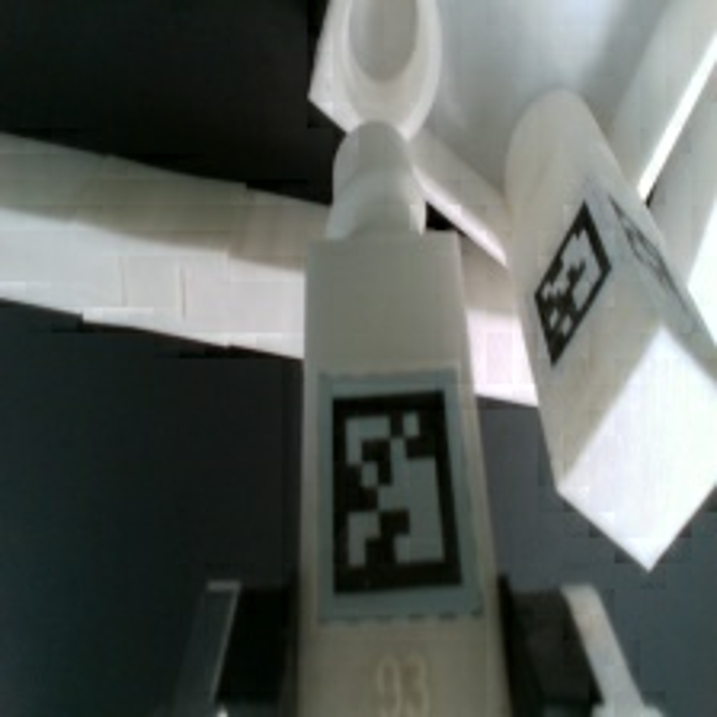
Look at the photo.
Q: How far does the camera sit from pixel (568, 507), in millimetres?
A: 243 mm.
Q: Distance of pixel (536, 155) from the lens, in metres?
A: 0.164 m.
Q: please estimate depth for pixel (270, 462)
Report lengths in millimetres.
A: 237 mm.
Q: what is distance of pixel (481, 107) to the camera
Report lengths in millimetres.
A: 178 mm.
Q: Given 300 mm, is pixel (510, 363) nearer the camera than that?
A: Yes.
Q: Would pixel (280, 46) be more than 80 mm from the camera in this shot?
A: Yes.
